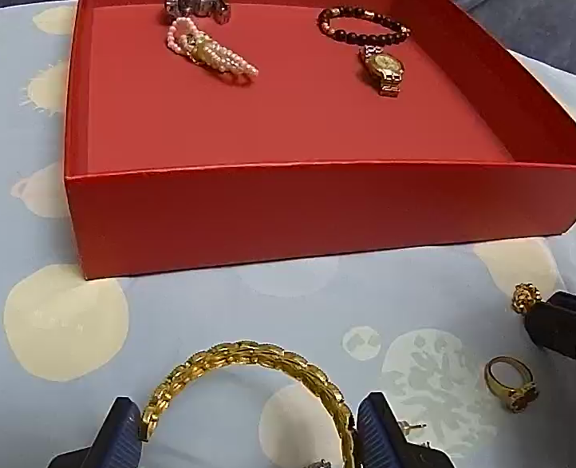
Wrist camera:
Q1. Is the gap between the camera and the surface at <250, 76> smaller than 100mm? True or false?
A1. False.

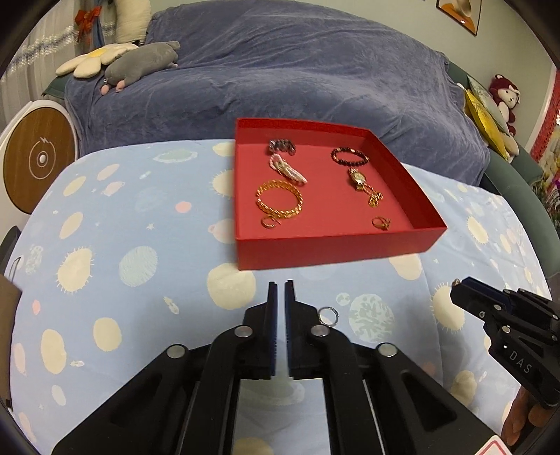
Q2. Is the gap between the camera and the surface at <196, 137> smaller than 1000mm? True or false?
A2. True.

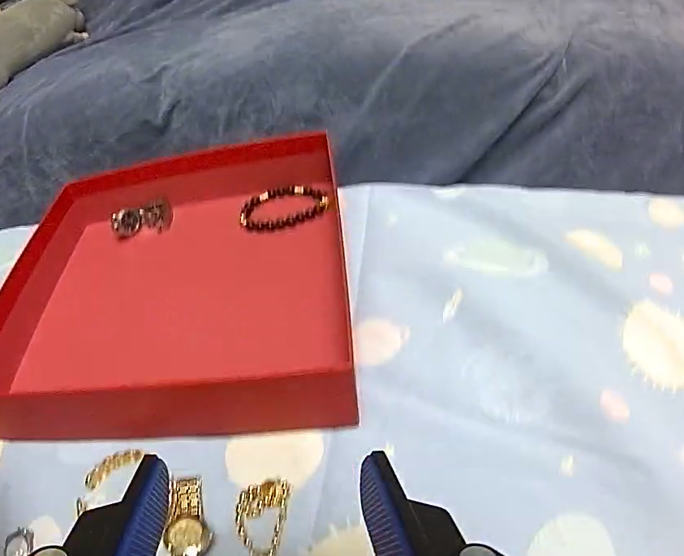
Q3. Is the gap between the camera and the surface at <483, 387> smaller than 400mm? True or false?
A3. True.

